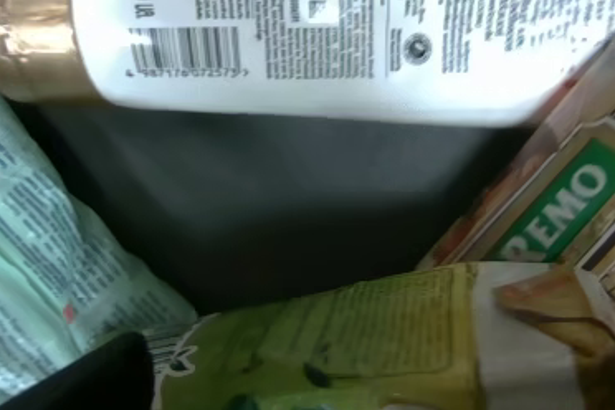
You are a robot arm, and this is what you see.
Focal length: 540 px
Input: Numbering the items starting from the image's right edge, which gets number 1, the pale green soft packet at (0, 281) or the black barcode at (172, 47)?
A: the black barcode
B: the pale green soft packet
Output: A
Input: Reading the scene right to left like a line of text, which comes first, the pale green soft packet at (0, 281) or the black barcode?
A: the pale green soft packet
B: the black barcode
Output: B
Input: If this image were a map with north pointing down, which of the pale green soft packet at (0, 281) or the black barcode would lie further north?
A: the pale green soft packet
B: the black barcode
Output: A
